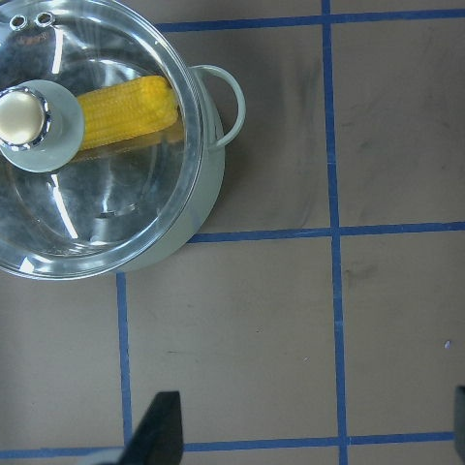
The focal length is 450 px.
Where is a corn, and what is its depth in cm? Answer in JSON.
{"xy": [134, 108], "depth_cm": 40.7}
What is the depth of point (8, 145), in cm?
31.0
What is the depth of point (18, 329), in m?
0.506
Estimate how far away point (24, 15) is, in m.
0.378
